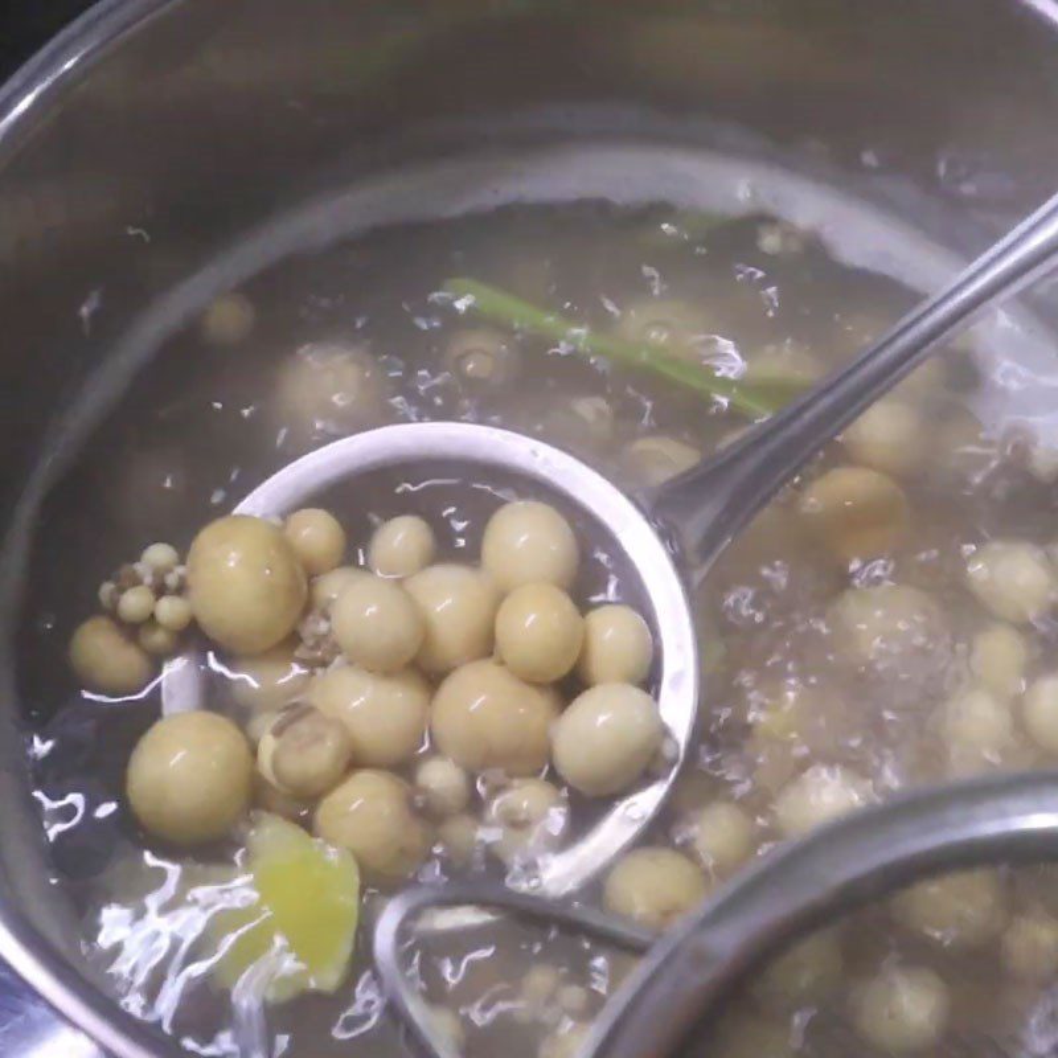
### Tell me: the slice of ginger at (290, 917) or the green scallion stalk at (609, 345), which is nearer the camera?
The slice of ginger sits closer.

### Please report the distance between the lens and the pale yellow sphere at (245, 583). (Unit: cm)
It's about 41.5 cm away.

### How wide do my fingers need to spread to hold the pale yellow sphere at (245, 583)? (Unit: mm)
It measures about 24 mm.

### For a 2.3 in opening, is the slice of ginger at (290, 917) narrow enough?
Yes.

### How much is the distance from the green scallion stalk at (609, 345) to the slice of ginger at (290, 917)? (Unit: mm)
152 mm

